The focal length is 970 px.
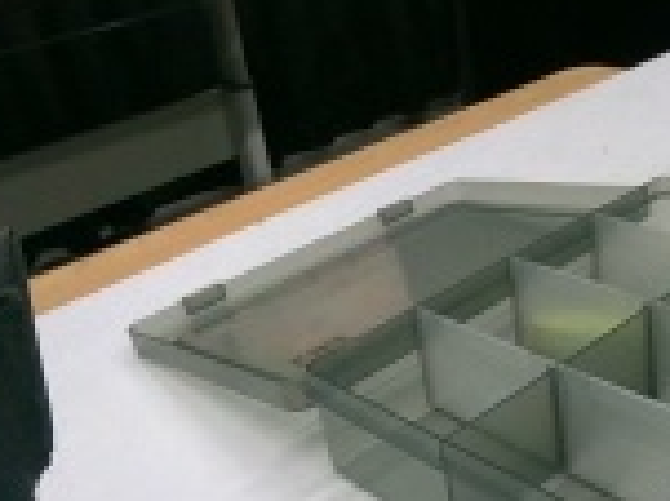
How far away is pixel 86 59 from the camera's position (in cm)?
209.7

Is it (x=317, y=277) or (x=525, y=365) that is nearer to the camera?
(x=525, y=365)

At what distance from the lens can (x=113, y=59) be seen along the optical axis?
83.70 inches

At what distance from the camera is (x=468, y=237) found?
1.548 ft

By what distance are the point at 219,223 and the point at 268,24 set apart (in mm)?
1677

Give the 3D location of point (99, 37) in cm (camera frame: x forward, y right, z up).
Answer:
(210.0, -48.1, 44.2)

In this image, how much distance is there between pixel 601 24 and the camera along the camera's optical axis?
1209 millimetres

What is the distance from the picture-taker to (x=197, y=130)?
77.03 inches

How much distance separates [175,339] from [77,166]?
1.525 m

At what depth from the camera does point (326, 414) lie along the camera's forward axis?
0.312m

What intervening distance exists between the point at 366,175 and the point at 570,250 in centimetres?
28.5

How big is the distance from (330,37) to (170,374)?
6.493 feet

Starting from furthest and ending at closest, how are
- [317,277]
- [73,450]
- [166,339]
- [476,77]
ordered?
[476,77], [317,277], [166,339], [73,450]

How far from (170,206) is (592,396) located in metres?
1.766

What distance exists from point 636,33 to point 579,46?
111 mm

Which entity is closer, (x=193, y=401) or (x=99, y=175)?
(x=193, y=401)

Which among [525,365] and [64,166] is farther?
[64,166]

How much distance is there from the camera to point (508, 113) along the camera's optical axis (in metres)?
0.732

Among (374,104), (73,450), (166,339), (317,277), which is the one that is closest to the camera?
(73,450)

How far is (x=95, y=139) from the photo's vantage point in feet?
6.163

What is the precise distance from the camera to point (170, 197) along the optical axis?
1.995m

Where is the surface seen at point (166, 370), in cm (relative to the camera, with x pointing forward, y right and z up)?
(41.2, -6.9, -5.0)

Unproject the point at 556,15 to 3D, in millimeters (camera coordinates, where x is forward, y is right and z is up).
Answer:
(1237, 289, 304)
